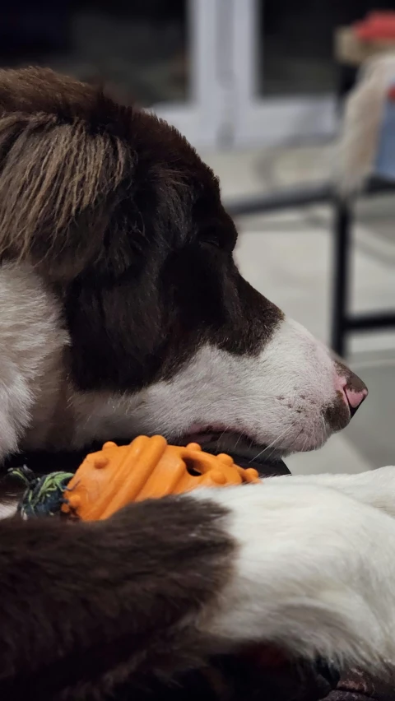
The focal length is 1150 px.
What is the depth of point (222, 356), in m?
0.857
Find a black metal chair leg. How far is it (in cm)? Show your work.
Location: (341, 276)
Edge pixels: (339, 355), (342, 201)
Size in pixels = sqrt((342 - 339)^2 + (355 - 201)^2) = 154 px
Physical size ≈ 27.0 cm
Distance from the camera = focal length * physical size / size in pixels = 1150 * 27.0 / 154 = 201.6 cm
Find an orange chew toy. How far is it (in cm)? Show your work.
Location: (146, 475)
Edge pixels: (67, 489), (256, 471)
Size in pixels = sqrt((256 - 67)^2 + (489 - 471)^2) = 190 px
Physical size ≈ 11.9 cm
Distance from the camera = focal length * physical size / size in pixels = 1150 * 11.9 / 190 = 72.0 cm
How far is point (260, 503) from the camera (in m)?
0.689
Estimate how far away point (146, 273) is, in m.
0.808
